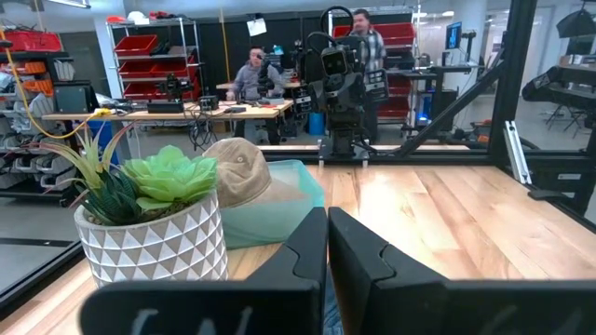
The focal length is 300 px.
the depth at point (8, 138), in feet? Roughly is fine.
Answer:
8
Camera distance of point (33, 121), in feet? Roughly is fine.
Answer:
7
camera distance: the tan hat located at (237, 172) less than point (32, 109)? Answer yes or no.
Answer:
Yes
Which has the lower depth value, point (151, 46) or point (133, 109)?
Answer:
point (133, 109)
